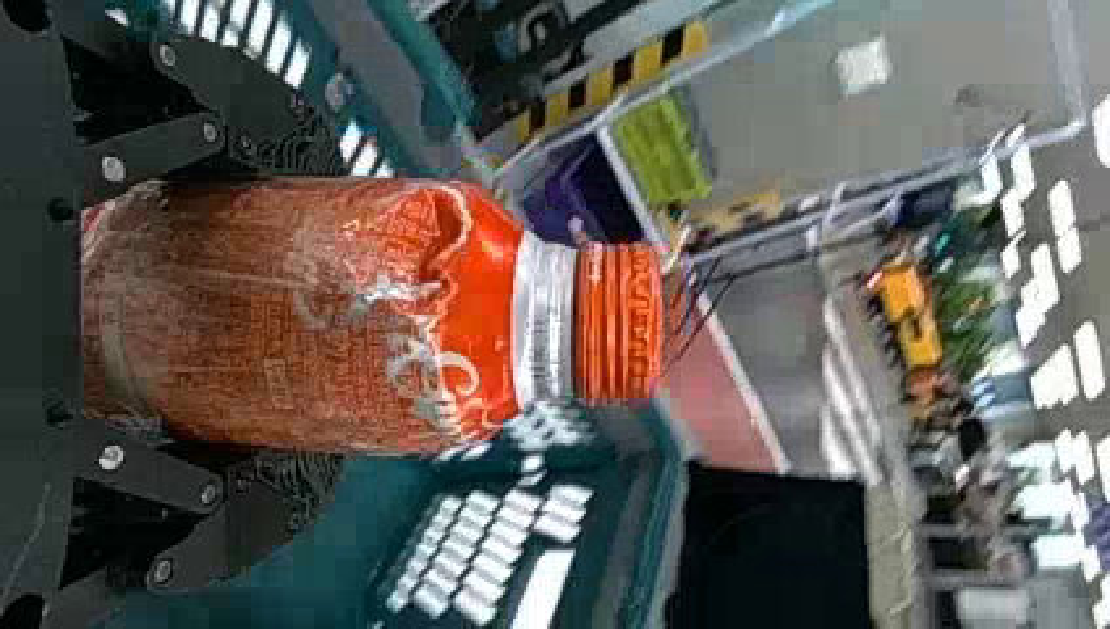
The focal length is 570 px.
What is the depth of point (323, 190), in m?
0.14
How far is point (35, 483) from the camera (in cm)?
8.2
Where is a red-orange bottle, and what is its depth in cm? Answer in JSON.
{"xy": [336, 315], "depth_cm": 12.5}
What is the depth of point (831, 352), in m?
3.49
